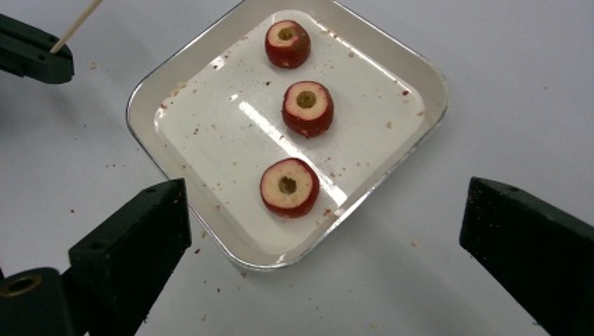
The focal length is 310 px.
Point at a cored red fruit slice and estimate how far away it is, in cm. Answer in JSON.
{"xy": [308, 104], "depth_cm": 17.1}
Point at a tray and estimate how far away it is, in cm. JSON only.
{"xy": [209, 129], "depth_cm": 19.2}
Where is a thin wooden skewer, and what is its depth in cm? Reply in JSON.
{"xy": [55, 51], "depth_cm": 16.4}
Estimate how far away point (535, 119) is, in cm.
17.0
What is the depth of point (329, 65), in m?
0.197
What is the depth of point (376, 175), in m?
0.161
